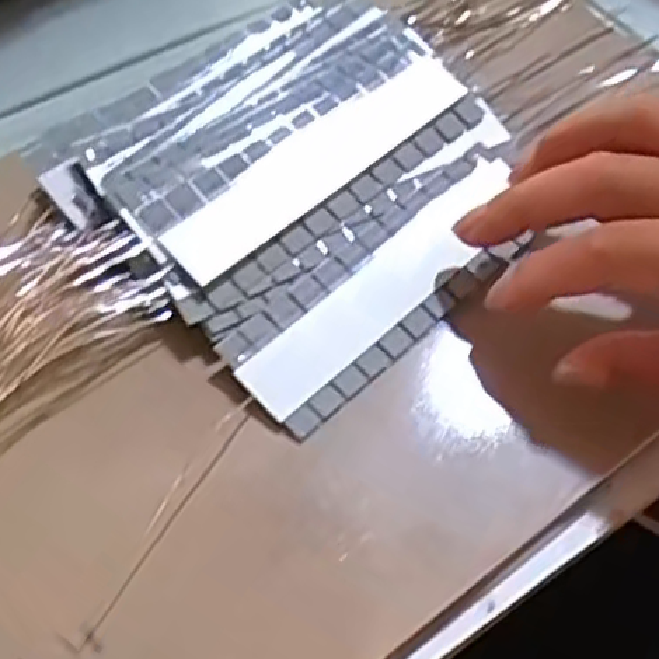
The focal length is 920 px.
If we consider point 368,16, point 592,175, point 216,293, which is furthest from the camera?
point 368,16

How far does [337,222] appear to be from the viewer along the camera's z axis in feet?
1.034

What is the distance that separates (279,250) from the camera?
0.308m

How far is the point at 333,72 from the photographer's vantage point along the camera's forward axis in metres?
0.339

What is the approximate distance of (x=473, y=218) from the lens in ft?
0.971

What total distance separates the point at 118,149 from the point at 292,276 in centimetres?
7.2

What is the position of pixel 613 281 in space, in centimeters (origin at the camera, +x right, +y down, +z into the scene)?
(8.1, -1.4, 26.2)

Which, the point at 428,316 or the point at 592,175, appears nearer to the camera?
the point at 592,175

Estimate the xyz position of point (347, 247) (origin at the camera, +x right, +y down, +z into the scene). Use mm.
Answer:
(6, -27, 313)

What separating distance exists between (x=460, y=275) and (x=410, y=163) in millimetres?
46

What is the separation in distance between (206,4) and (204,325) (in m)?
0.187

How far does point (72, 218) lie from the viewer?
0.307 meters

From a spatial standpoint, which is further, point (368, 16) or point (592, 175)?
point (368, 16)

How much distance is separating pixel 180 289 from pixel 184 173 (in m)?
0.040

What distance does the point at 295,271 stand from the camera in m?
0.306

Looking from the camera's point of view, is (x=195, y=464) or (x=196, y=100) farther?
(x=196, y=100)

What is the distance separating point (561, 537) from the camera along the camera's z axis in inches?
10.99

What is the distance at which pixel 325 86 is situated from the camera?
33.7 cm

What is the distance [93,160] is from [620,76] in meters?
0.192

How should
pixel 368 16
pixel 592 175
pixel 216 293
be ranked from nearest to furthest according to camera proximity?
pixel 592 175 < pixel 216 293 < pixel 368 16

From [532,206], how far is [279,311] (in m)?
0.086

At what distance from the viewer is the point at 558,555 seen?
10.90 inches

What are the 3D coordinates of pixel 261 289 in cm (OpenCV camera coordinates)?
(-2.2, -1.3, 30.2)
